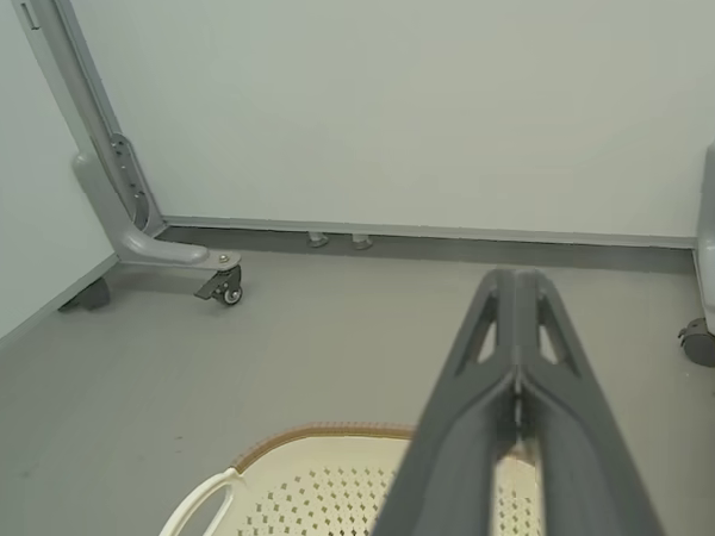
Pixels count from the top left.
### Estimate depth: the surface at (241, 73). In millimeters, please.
around 927 mm

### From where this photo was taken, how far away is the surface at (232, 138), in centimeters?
around 100.4 cm

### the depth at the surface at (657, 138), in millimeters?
around 728 mm

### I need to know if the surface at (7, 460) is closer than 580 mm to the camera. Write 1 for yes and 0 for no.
0

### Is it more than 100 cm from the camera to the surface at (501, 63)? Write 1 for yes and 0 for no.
0

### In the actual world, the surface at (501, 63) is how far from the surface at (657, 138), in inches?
around 9.4 in

